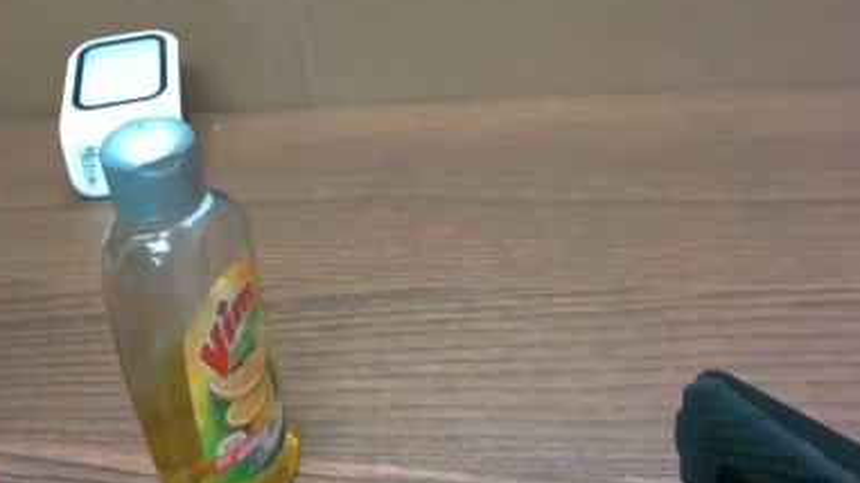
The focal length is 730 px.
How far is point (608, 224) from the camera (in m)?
0.437
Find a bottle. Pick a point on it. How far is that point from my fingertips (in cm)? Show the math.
Where the fingertips would meet: pixel (328, 405), depth ≈ 9.5 cm
Bottle: pixel (179, 262), depth ≈ 24.0 cm
Forward = object depth - fingertip depth = 24.0 - 9.5 = 14.5 cm
Right of the fingertips ≈ -4.9 cm
Down from the fingertips ≈ 0.7 cm
Distance = √(forward² + right² + down²) = √(14.5² + (-4.9)² + 0.7²) = 15.3 cm
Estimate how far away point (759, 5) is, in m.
0.545
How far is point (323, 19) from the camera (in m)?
0.624
